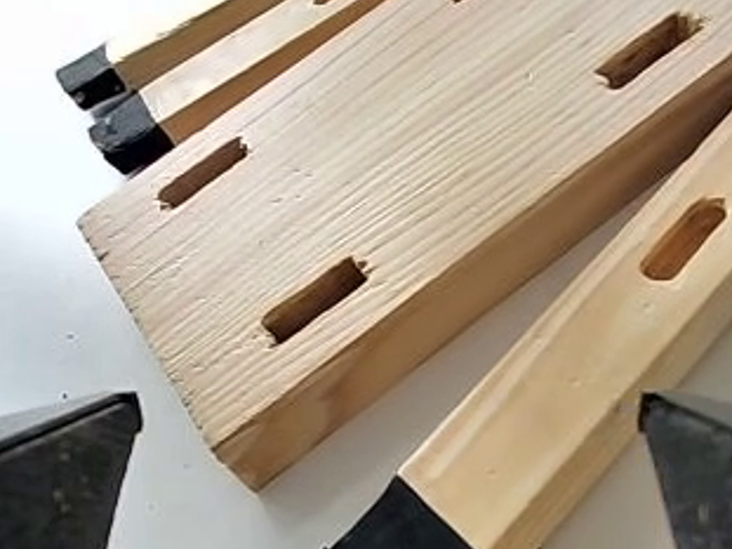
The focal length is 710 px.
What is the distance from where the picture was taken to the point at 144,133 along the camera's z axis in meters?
0.316

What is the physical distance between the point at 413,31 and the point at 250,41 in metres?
0.080

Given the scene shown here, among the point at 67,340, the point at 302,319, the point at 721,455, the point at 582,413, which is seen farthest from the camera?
the point at 67,340

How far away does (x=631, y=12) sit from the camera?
9.53 inches

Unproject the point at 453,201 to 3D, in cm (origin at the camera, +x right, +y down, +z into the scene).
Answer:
(2.6, -2.2, 21.9)

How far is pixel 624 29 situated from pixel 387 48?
3.39 inches

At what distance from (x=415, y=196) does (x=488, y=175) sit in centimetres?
2.3

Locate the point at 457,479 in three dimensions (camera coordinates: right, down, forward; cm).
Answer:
(2.2, 5.0, 16.8)

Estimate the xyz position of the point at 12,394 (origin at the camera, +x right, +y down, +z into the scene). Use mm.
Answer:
(-130, 45, 272)

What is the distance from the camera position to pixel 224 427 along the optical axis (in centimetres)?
19.9

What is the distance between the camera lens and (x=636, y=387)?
16.8 cm

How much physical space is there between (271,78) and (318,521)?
19.5 cm

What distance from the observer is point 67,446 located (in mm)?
83

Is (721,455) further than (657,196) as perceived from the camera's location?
No

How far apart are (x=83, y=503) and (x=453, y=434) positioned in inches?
4.23

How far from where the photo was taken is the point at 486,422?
0.573 ft

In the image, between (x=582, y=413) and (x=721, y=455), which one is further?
(x=582, y=413)

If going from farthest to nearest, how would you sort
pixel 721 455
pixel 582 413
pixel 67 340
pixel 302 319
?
pixel 67 340, pixel 302 319, pixel 582 413, pixel 721 455

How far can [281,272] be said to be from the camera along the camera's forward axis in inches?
8.97

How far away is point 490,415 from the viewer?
0.576 feet

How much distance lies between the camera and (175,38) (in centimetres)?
35.3

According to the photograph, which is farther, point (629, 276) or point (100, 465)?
point (629, 276)
